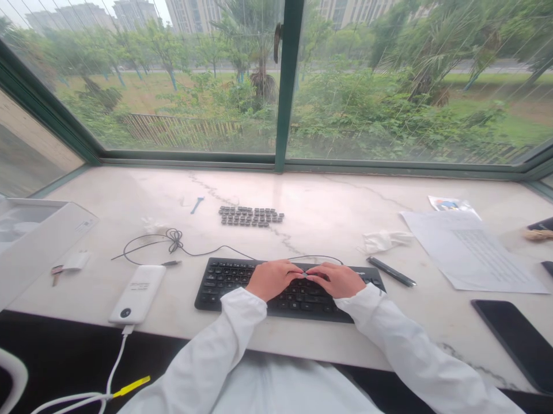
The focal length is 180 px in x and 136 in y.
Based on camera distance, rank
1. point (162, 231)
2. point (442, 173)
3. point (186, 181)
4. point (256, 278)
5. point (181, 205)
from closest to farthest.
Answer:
point (256, 278) < point (162, 231) < point (181, 205) < point (186, 181) < point (442, 173)

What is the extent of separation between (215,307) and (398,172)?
90.7 cm

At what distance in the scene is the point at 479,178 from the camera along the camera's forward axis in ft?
2.740

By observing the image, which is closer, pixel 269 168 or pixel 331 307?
pixel 331 307

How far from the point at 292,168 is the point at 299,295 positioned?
63.8 cm

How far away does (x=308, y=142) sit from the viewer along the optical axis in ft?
14.686

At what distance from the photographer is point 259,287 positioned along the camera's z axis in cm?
35.0

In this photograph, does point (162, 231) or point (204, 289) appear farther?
point (162, 231)

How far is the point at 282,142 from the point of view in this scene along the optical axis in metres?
0.648

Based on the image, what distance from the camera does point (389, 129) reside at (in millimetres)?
3899

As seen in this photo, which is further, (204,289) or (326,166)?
(326,166)

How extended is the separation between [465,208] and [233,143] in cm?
674.8

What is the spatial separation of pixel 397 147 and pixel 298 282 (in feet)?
15.224

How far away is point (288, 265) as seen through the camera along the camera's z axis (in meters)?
0.402

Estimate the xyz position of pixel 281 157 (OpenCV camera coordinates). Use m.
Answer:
(0.017, -0.266, 0.725)

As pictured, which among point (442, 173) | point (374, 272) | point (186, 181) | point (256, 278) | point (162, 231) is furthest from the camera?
point (442, 173)

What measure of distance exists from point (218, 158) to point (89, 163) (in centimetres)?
66.3

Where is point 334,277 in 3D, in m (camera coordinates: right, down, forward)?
(0.115, 0.189, 0.377)

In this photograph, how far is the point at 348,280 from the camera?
370 millimetres

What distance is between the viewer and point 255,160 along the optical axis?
3.508 ft

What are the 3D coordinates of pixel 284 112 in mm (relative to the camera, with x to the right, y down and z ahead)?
(20, -385, 548)

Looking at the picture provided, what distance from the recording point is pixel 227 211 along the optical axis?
24.14 inches

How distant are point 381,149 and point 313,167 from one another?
408.9cm
